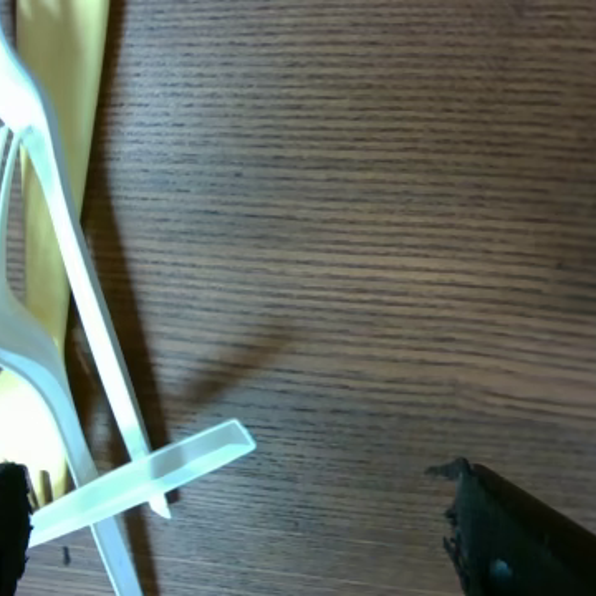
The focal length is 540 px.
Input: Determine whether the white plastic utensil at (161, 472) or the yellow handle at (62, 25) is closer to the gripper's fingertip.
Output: the white plastic utensil
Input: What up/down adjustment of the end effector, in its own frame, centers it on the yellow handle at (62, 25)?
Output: up by 75 mm
